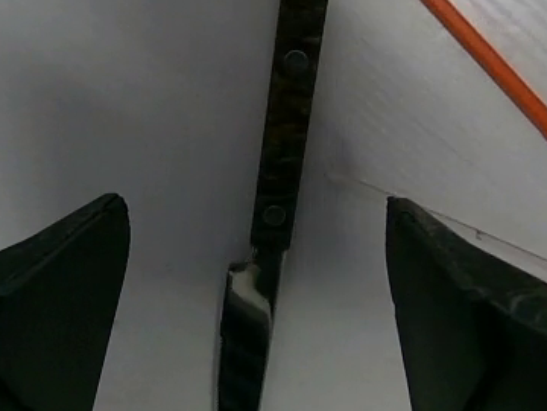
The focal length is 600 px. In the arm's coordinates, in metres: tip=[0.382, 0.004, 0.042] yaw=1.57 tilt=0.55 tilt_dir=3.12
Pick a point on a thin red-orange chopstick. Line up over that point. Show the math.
Thin red-orange chopstick: pixel (521, 95)
Where the gripper would land: (256, 172)
Gap right in the image ≈ 0.075 m
Gap up in the image ≈ 0.023 m
Image right, in the arm's axes = (cos(yaw), sin(yaw)) = (cos(1.57), sin(1.57)) = (0.001, 1.000)
Image up, in the arm's axes = (-sin(yaw), cos(yaw)) = (-1.000, 0.001)
Move = gap right × image right + gap up × image up = 0.075 × (0.001, 1.000) + 0.023 × (-1.000, 0.001) = (-0.023, 0.075) m
Goal = tip + move = (0.382, 0.004) + (-0.023, 0.075) = (0.359, 0.079) m
Length of the move = √((-0.023)² + 0.075²) = 0.078 m
Lined up already (within 0.02 m)? 0.078 ≥ 0.02, so no
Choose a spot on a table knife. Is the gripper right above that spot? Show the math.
Table knife: pixel (290, 76)
Where the gripper would land: (256, 172)
Gap right in the image ≈ 0.010 m
Gap up in the image ≈ 0.029 m
Image right, in the arm's axes = (cos(yaw), sin(yaw)) = (cos(1.57), sin(1.57)) = (0.001, 1.000)
Image up, in the arm's axes = (-sin(yaw), cos(yaw)) = (-1.000, 0.001)
Move = gap right × image right + gap up × image up = 0.010 × (0.001, 1.000) + 0.029 × (-1.000, 0.001) = (-0.029, 0.010) m
Goal = tip + move = (0.382, 0.004) + (-0.029, 0.010) = (0.353, 0.014) m
Length of the move = √((-0.029)² + 0.010²) = 0.031 m
Lined up (within 0.02 m)? 0.031 ≥ 0.02, so no
